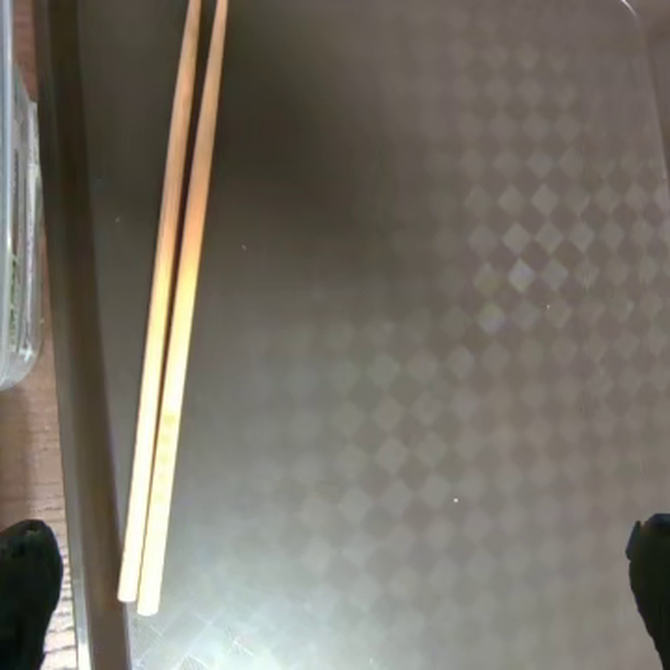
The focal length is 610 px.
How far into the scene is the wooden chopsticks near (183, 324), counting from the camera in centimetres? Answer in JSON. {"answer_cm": 23.0}
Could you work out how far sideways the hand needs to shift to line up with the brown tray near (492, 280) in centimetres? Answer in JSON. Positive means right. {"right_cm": 6.6}
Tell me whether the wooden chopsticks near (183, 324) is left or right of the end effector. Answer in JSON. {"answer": "left"}
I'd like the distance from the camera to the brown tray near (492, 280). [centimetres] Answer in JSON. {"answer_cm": 27.2}
